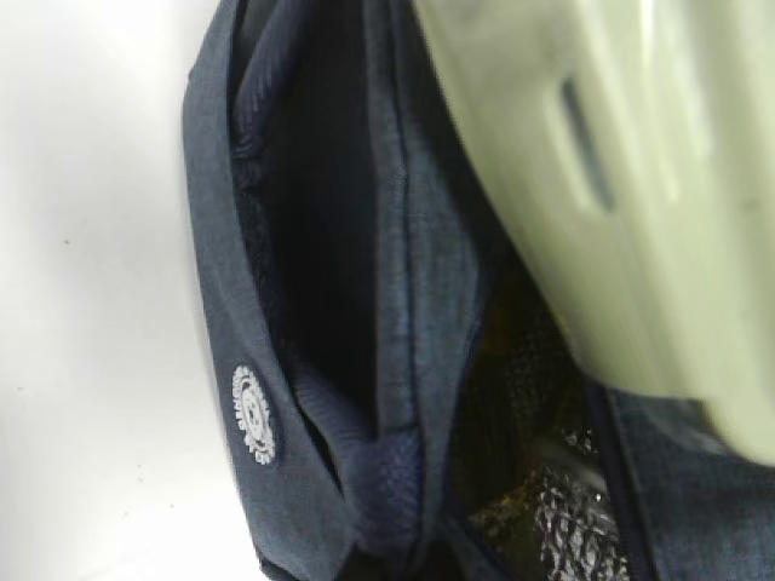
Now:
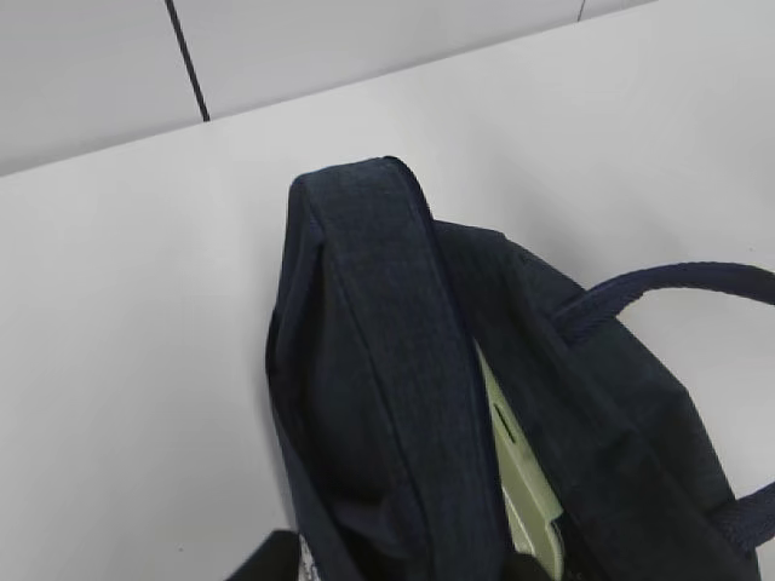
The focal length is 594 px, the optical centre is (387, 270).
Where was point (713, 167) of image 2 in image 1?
out of view
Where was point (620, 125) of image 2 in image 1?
out of view
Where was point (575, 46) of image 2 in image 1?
out of view
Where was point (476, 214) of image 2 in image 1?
out of view
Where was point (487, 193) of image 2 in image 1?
out of view
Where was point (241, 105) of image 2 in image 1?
out of view
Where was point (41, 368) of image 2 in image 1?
out of view
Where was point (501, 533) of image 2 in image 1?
moved
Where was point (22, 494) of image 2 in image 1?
out of view
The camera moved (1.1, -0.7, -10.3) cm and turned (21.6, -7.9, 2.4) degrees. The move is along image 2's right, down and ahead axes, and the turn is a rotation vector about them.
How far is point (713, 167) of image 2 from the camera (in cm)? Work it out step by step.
Match in image 1: out of view, so can't triangulate
Depth by eye ≈ 50.9 cm
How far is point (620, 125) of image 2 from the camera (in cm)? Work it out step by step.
Match in image 1: out of view, so can't triangulate
Depth by eye ≈ 53.2 cm
